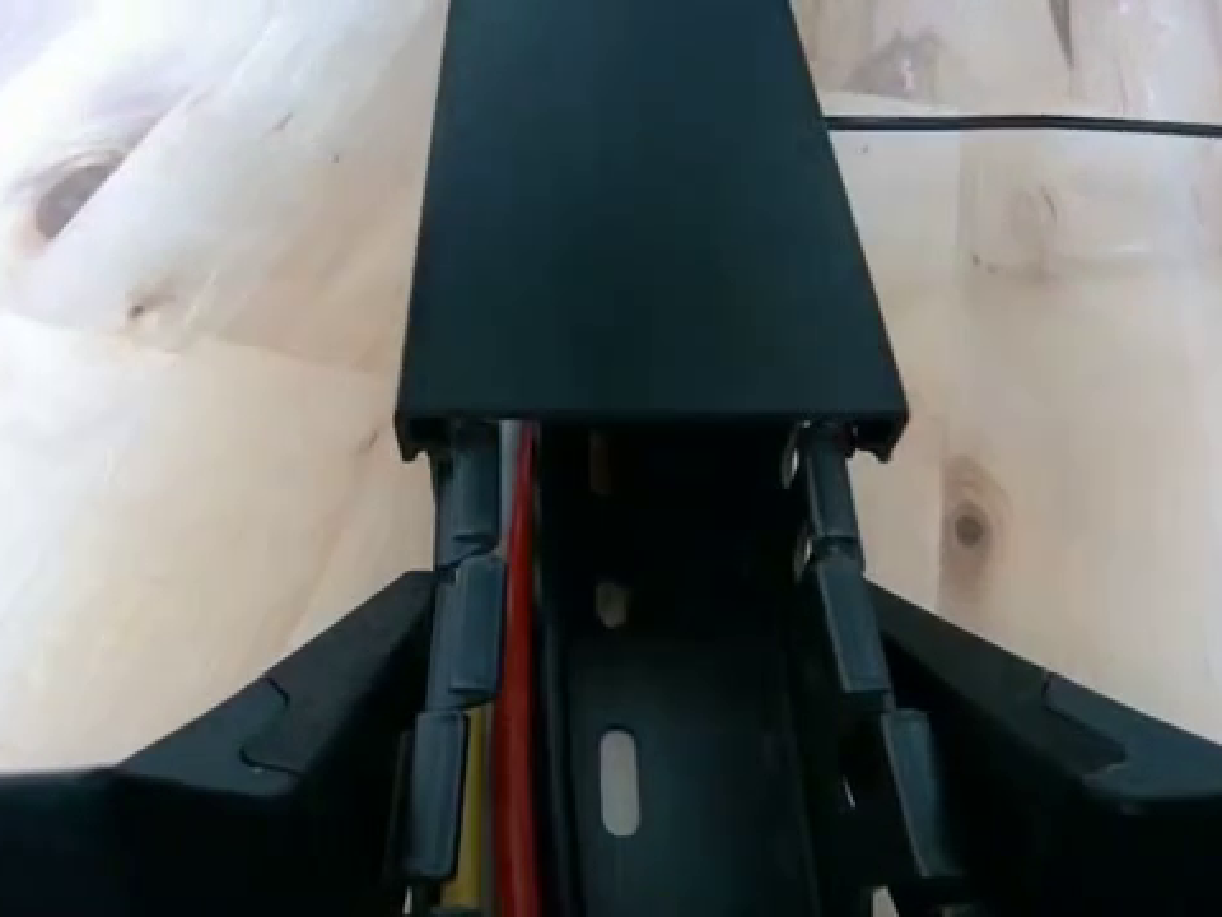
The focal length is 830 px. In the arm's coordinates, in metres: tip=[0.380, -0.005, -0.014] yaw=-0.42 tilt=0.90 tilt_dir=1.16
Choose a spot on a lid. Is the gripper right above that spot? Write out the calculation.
Lid: at (630, 207)
Going straight down, the gripper lands at: (635, 610)
Offset right in the picture ≈ 0.000 m
Offset up in the picture ≈ 0.040 m
Picture right, in the arm's axes = (cos(yaw), sin(yaw)) = (cos(-0.42), sin(-0.42)) = (0.913, -0.408)
Picture up, in the arm's axes = (-sin(yaw), cos(yaw)) = (0.408, 0.913)
Move = offset right × picture right + offset up × picture up = 0.000 × (0.913, -0.408) + 0.040 × (0.408, 0.913) = (0.016, 0.037) m
Target = tip + move = (0.380, -0.005) + (0.016, 0.037) = (0.396, 0.032) m
Length of the move = √(0.016² + 0.037²) = 0.040 m
Lined up (within 0.02 m)? 0.040 ≥ 0.02, so no
